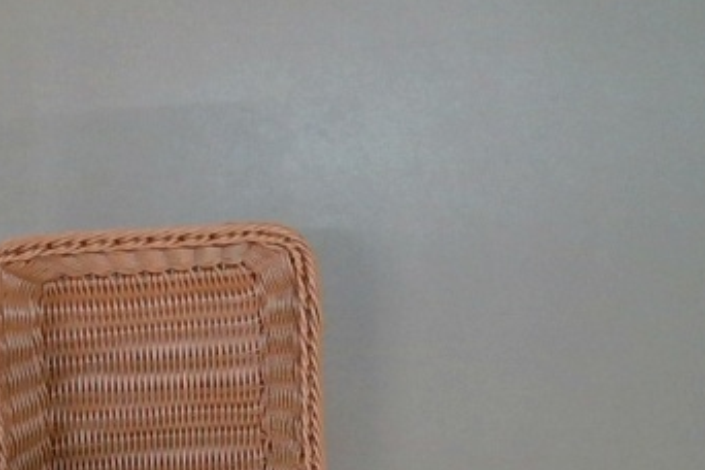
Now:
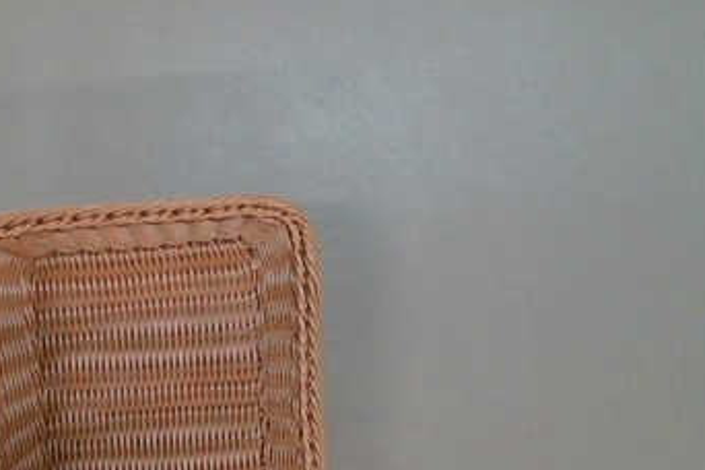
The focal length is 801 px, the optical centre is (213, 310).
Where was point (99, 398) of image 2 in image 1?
[105, 420]
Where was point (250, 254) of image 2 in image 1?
[253, 279]
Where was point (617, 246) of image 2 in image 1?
[610, 273]
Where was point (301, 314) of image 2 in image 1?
[303, 338]
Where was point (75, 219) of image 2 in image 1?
[83, 244]
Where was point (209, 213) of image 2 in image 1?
[213, 239]
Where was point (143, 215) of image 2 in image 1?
[149, 241]
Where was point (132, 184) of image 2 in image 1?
[139, 210]
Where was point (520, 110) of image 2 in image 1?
[515, 141]
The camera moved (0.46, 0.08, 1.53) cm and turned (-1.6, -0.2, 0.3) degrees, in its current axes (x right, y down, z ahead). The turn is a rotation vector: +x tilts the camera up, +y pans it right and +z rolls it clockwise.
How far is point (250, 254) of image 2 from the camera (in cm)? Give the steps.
Match in image 1: (253, 279)
Lens distortion: small
With the camera's turn undone = (253, 279) rotated by (1.6, 0.2, -0.3) degrees = (256, 256)
Parallax in x = 256 − 250 = 6 px, too small to triangulate
Estimated depth ≈ 60.3 cm
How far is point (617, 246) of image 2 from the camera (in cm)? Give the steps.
Match in image 1: (610, 273)
Lens distortion: small
With the camera's turn undone = (610, 273) rotated by (1.6, 0.2, -0.3) degrees = (614, 248)
Parallax in x = 614 − 617 = -3 px, too small to triangulate
Estimated depth ≈ 60.8 cm
